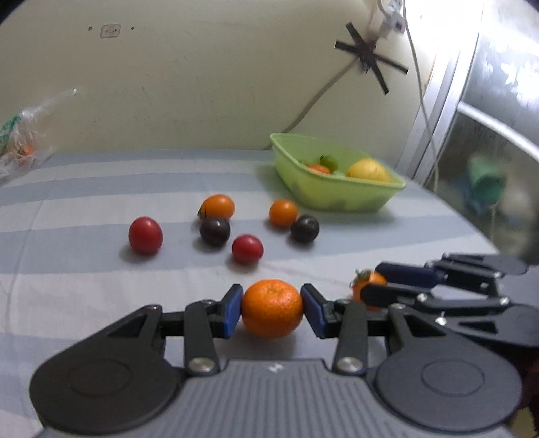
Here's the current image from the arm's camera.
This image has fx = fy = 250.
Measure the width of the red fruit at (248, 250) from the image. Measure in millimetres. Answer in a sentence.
The real width of the red fruit at (248, 250) is roughly 26 mm.
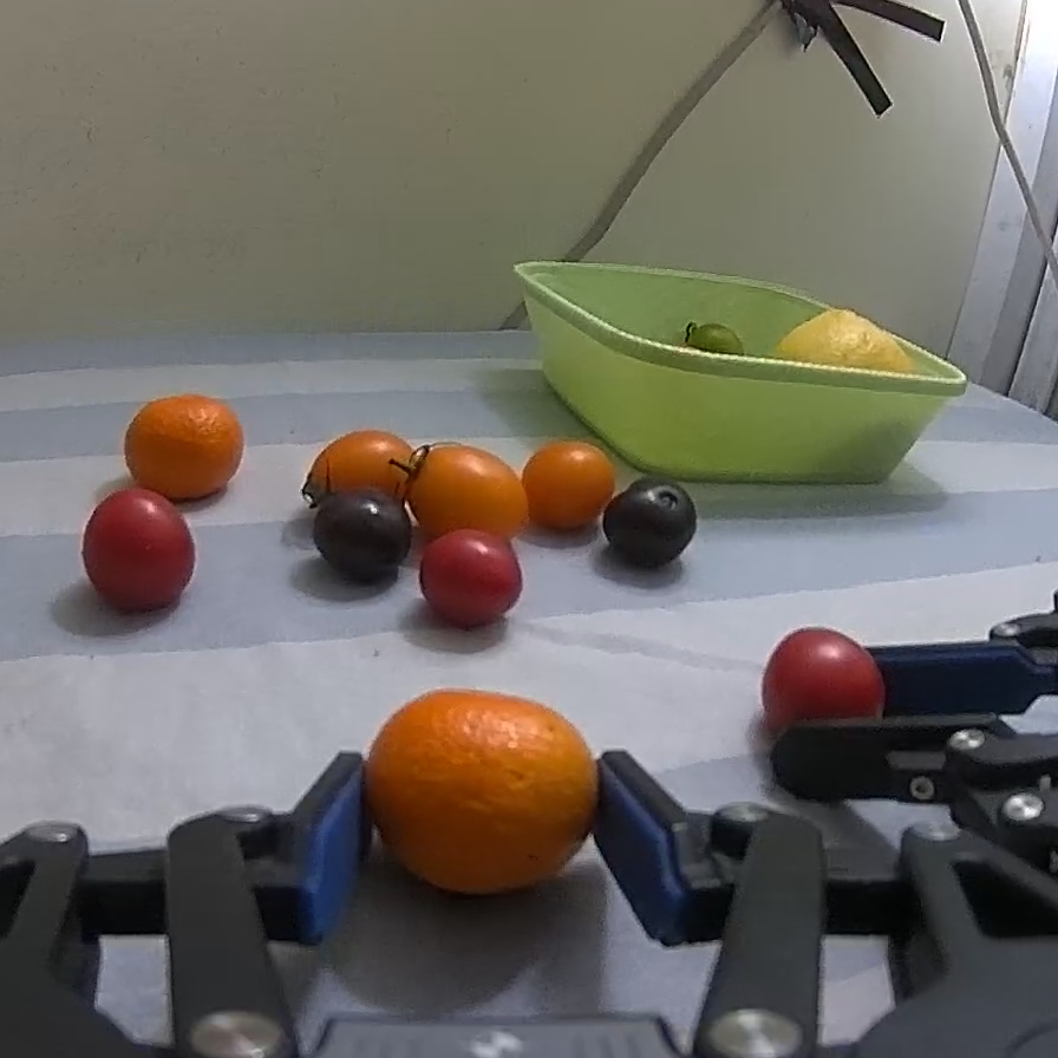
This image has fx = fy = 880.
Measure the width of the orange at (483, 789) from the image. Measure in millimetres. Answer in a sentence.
The real width of the orange at (483, 789) is roughly 38 mm.
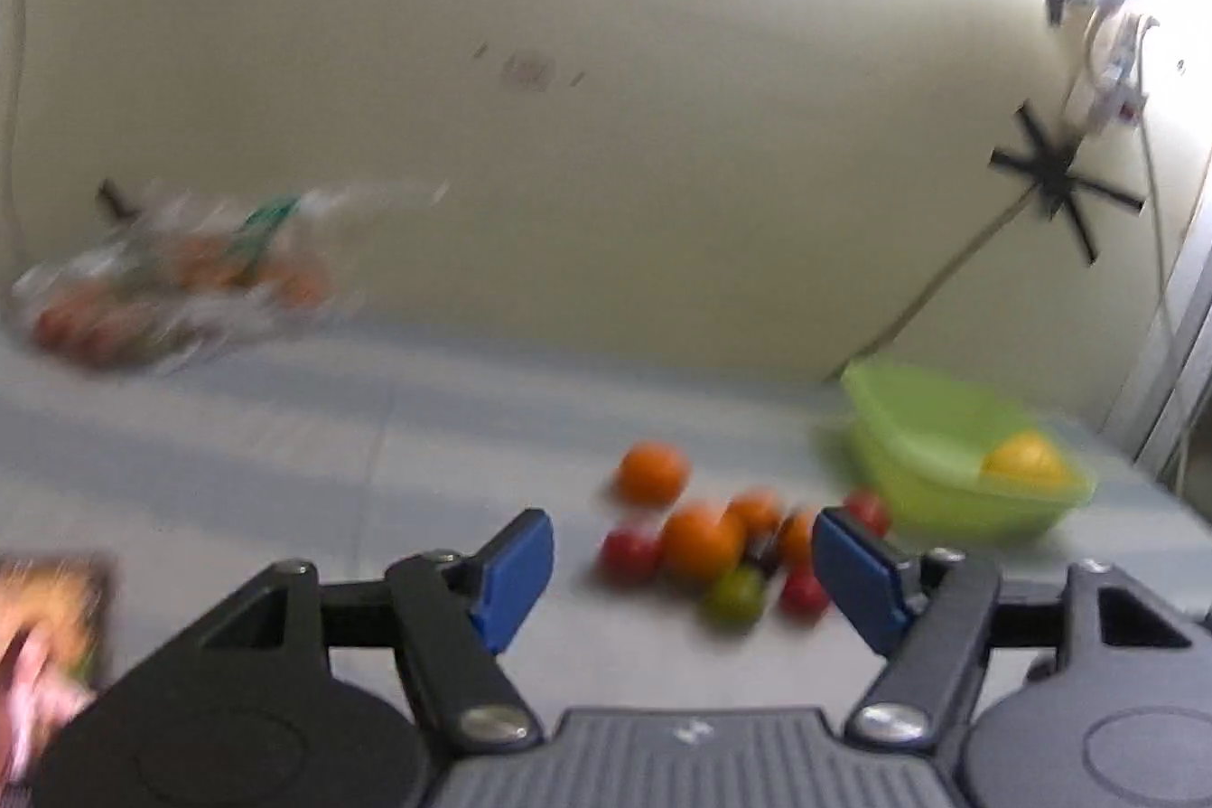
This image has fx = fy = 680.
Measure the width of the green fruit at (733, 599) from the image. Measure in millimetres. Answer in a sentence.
The real width of the green fruit at (733, 599) is roughly 32 mm.
